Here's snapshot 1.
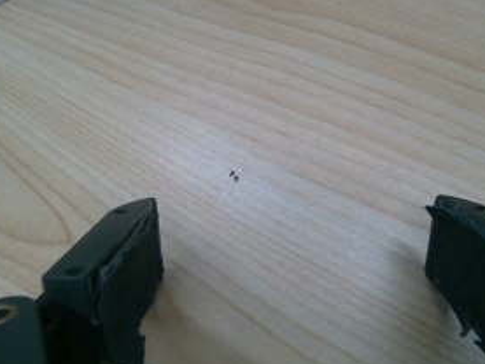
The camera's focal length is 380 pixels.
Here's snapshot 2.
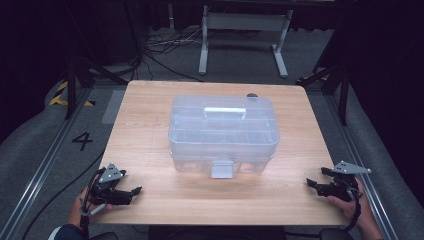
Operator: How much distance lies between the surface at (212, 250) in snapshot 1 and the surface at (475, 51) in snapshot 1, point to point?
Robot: 12.5 centimeters
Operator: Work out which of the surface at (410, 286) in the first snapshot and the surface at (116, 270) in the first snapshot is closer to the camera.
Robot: the surface at (116, 270) in the first snapshot
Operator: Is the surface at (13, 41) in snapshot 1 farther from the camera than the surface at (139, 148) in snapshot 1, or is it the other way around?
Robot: the surface at (13, 41) in snapshot 1
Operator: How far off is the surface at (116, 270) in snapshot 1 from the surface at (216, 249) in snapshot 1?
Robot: 4.3 centimeters
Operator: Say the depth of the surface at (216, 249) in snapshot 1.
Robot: 10.6 centimeters
